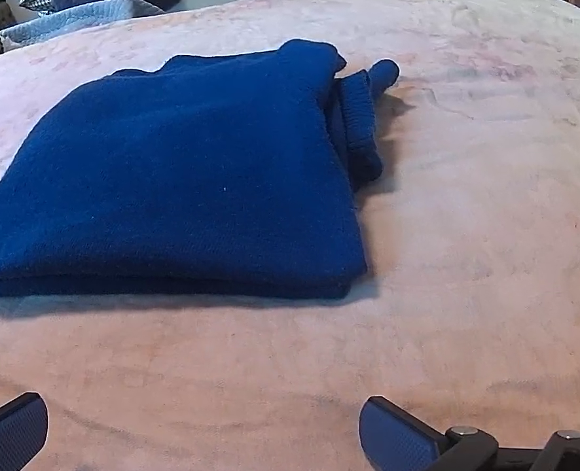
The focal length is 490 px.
Is the garment at (176, 186) at less than 40 cm from the camera? yes
Could you estimate how far pixel (379, 24) is from the camera, in centimetres? 50.7 cm
How far into the scene is pixel (261, 244), counting from the camera, in centimetres? 19.4 cm
From where this photo was taken, how far away is pixel (8, 379), in centimetres? 17.5 cm
Which has the lower depth value, pixel (542, 440) or pixel (473, 199)? pixel (542, 440)
